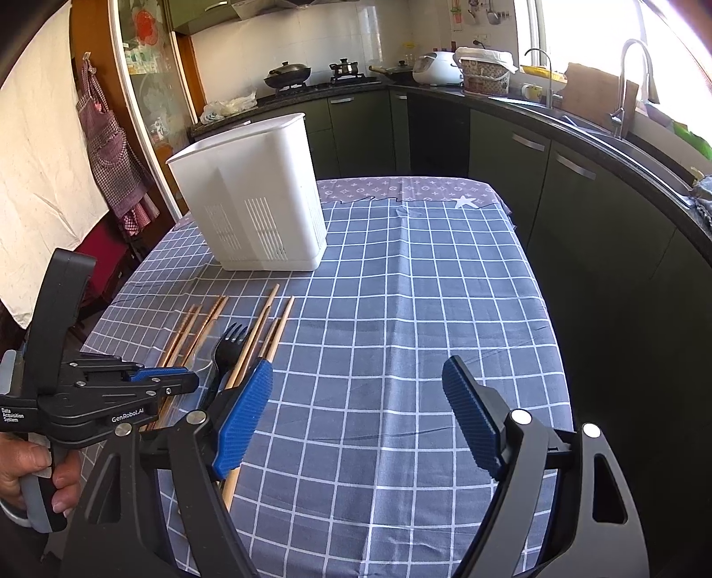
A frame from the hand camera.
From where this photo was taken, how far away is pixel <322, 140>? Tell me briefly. From the viewpoint of this photo, pixel <322, 140> is 1.559 meters away.
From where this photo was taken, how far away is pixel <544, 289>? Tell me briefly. From the viewpoint of this photo, pixel <544, 289> is 0.717 meters away.
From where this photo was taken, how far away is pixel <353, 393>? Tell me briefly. From the viewpoint of this photo, pixel <353, 393> is 0.194 meters away.
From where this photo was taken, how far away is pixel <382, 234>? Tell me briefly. From the viewpoint of this photo, pixel <382, 234> is 0.321 meters away.
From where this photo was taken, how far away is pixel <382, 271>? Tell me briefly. From the viewpoint of this photo, pixel <382, 271> is 0.278 meters away.
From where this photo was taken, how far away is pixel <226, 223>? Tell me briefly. From the viewpoint of this photo, pixel <226, 223> is 0.258 meters away.
